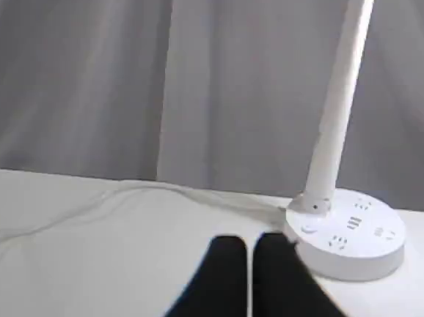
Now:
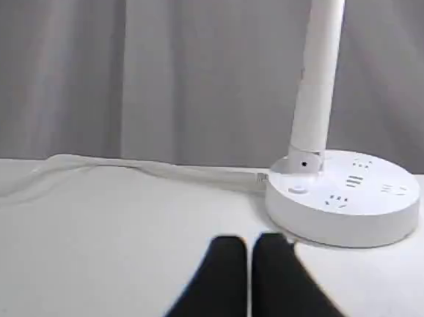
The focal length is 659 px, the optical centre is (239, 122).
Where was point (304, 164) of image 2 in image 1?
[315, 207]
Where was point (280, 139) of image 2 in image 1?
[303, 134]
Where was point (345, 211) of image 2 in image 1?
[344, 253]
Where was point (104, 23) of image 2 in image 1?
[150, 21]
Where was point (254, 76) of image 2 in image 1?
[282, 77]
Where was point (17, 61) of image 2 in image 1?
[71, 49]
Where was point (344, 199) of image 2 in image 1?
[344, 240]
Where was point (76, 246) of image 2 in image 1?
[136, 266]
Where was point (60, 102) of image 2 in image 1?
[107, 88]
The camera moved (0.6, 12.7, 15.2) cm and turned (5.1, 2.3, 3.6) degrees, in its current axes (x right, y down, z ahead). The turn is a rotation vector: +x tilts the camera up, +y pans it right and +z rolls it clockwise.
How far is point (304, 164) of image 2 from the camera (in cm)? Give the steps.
In image 1: (315, 207)
Lens distortion: small
Without the rotation = (315, 207) rotated by (-5.1, -2.3, -3.6) degrees = (296, 263)
Shift in y = 263 − 164 = 99 px
Pixels from centre = 263 − 122 = 141 px
Depth = (focal length × move down − pixels from centre × move ahead) / shift = (659 × 12.7 − 141 × 15.2) / 99 = (8369.3 − 2143.2) / 99 = 6226.1 / 99 = 62.9 cm
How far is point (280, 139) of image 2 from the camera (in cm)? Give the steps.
In image 1: (303, 134)
Lens distortion: small
Without the rotation = (303, 134) rotated by (-5.1, -2.3, -3.6) degrees = (279, 190)
Shift in y = 190 − 139 = 51 px
Pixels from centre = 190 − 122 = 68 px
Depth = (focal length × move down − pixels from centre × move ahead) / shift = (659 × 12.7 − 68 × 15.2) / 51 = (8369.3 − 1033.6) / 51 = 7335.7 / 51 = 143.8 cm
